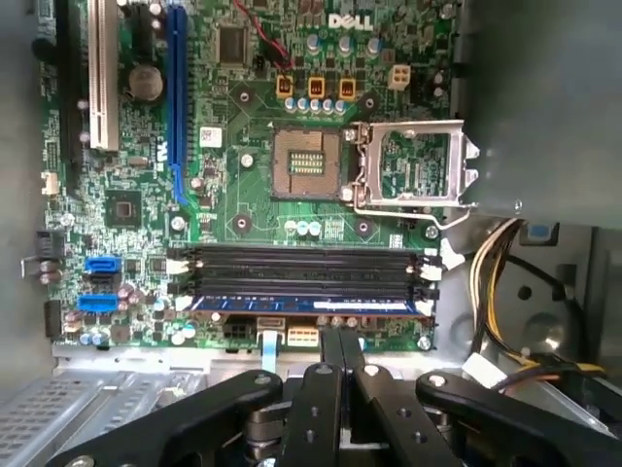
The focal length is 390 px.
Q1. Checking: how far is the ram at (306, 305) from my camera right now?
a) 0.224 m
b) 0.129 m
c) 0.388 m
A1. a)

Q2. Give me the range from the camera to the CPU socket at (309, 163).
a) 0.131 m
b) 0.233 m
A2. b)

Q3. Depth to the green motherboard at (234, 195), please.
a) 0.234 m
b) 0.391 m
A3. a)

Q4. Which is the more distant of the point at (577, 261) and the point at (500, 19)?
a) the point at (577, 261)
b) the point at (500, 19)
A4. a)

Q5. Guess how far the point at (548, 253) is from the lens.
a) 0.122 m
b) 0.256 m
A5. b)

Q6. Depth estimate for the point at (98, 153), please.
a) 0.479 m
b) 0.228 m
A6. b)

Q7. i need the depth for the point at (214, 226)
a) 0.384 m
b) 0.089 m
c) 0.145 m
d) 0.236 m
A7. d)

